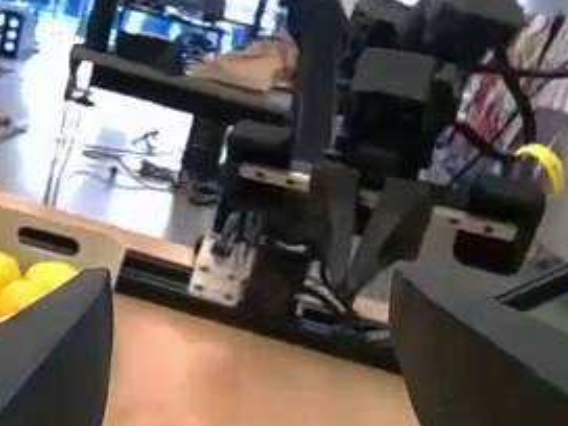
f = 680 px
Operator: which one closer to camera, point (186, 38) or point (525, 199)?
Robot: Point (525, 199)
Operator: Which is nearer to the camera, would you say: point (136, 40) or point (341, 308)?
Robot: Point (341, 308)
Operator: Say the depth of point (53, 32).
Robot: Around 5.23 m
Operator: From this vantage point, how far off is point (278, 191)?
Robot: Around 0.45 m
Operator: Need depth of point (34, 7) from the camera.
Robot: Around 5.12 m
